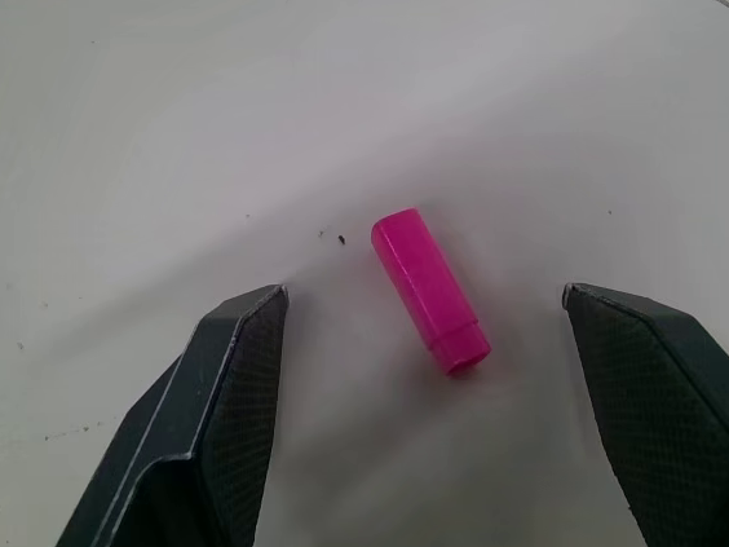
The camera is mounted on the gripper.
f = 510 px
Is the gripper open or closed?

It is open.

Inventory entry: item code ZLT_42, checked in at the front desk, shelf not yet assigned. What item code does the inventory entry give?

The item code is ZLT_42.

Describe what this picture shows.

A small bright pink cylinder, which looks like a pen cap, lies on a white surface with dark specks, between two dark gripper fingers.

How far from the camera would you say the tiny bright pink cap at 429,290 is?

9.5 cm.

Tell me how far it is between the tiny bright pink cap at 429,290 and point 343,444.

3.3 cm.

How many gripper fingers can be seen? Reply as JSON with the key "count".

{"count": 2}

